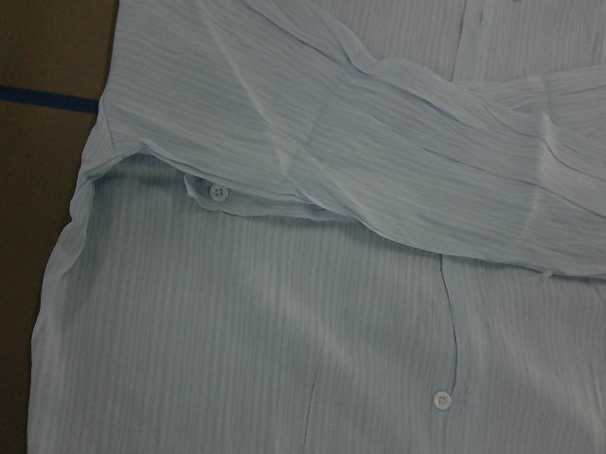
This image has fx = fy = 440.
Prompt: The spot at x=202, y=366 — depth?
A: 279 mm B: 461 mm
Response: A: 279 mm

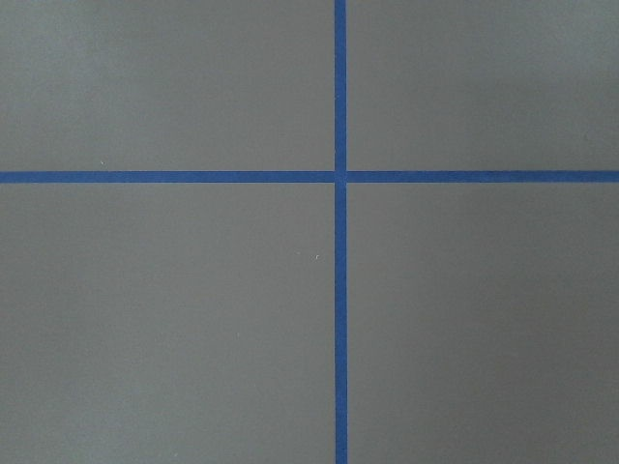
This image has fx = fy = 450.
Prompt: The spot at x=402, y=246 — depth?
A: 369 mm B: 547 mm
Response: A: 369 mm

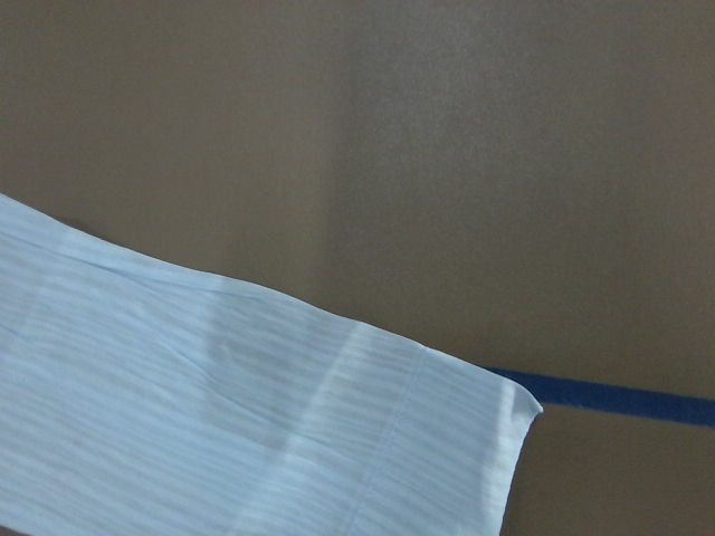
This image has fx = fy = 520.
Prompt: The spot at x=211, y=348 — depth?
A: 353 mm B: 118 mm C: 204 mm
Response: C: 204 mm

